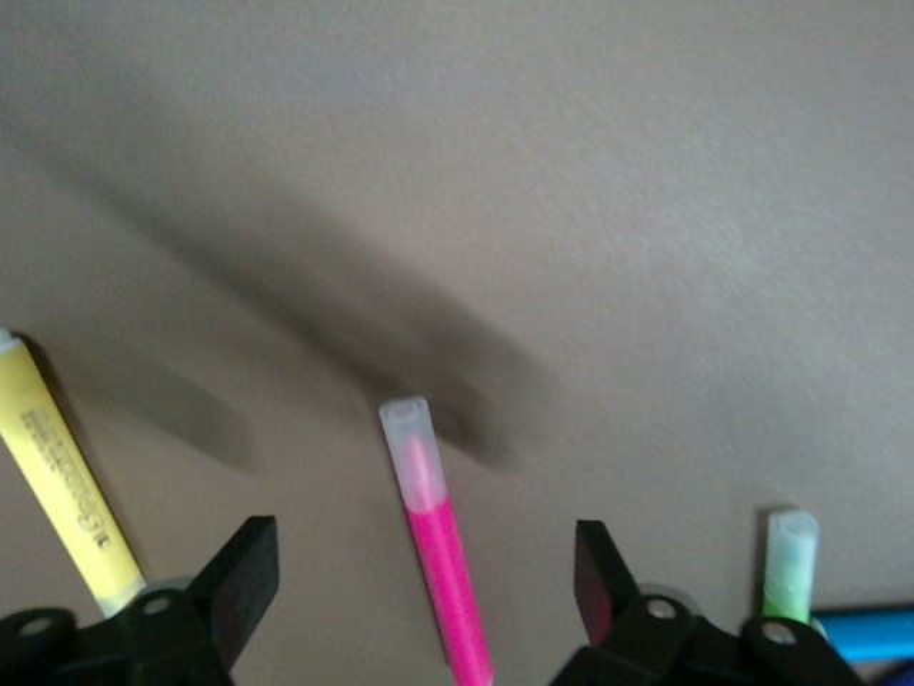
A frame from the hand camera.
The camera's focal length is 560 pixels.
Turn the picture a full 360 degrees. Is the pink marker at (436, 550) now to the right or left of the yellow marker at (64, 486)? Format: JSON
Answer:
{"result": "right"}
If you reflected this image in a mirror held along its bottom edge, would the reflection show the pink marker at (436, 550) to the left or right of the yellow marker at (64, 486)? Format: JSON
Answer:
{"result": "right"}
